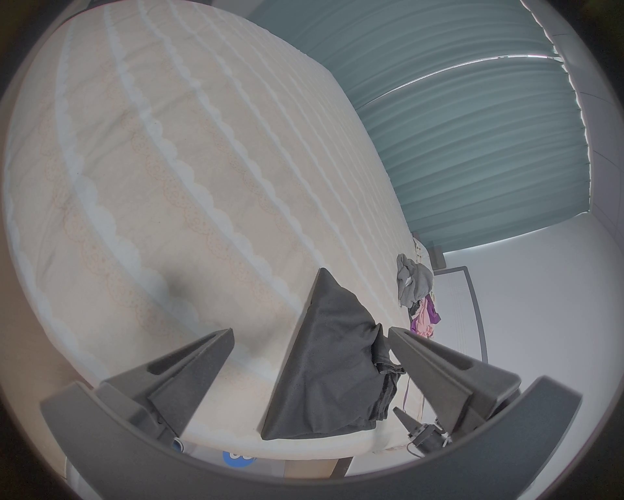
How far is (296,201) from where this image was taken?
226 millimetres

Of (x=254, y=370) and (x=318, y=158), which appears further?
(x=318, y=158)

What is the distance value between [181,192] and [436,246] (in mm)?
2204

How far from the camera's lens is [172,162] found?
4.26 inches

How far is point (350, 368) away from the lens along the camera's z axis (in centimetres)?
20.5

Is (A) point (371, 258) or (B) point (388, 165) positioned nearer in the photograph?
(A) point (371, 258)

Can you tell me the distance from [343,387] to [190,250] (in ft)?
0.792

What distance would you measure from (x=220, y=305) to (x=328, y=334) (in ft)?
0.422

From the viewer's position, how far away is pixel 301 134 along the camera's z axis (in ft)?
0.911

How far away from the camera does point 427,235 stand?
164.7 centimetres

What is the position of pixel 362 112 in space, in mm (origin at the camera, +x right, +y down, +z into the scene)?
(439, -1175, 1158)

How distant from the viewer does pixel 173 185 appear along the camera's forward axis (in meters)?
0.108

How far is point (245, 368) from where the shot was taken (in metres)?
0.123

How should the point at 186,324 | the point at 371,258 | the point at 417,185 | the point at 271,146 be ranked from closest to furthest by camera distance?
the point at 186,324
the point at 271,146
the point at 371,258
the point at 417,185

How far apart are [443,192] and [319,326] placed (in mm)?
1768

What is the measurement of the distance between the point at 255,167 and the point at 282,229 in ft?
0.267

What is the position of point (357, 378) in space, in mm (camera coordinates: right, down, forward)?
(68, 193, 211)

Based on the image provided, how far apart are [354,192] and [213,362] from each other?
432mm

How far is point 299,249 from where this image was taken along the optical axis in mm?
211

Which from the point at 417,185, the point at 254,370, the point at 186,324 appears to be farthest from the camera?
the point at 417,185

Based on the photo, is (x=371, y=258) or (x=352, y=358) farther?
(x=371, y=258)

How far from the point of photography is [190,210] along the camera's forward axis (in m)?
0.118

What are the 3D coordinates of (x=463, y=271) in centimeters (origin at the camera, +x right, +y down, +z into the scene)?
(145.9, 20.5, 126.9)
